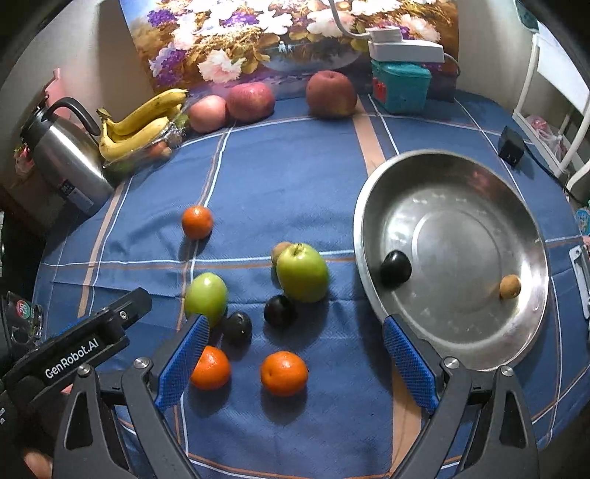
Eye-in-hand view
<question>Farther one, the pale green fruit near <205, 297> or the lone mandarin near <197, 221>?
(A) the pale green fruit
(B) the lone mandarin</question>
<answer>(B) the lone mandarin</answer>
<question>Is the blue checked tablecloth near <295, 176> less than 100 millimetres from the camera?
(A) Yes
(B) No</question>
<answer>(B) No</answer>
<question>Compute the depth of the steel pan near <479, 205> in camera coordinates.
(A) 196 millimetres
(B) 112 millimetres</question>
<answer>(A) 196 millimetres</answer>
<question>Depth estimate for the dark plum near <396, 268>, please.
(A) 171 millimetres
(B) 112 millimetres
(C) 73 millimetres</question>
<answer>(A) 171 millimetres</answer>
